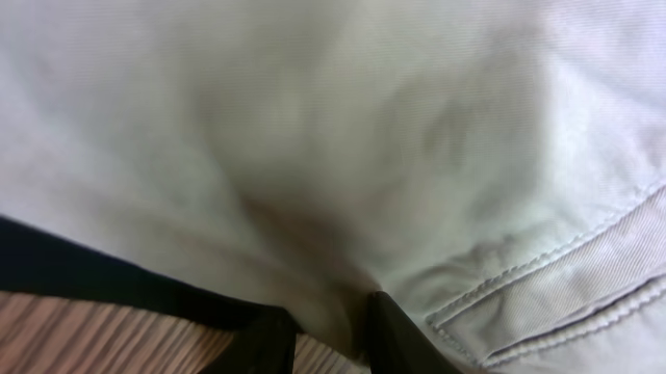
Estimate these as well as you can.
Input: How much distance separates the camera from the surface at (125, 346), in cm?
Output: 11.0 cm
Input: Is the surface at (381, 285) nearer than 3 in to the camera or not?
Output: no
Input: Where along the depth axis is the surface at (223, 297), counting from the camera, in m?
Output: 0.111 m
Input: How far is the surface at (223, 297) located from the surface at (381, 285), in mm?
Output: 52 mm
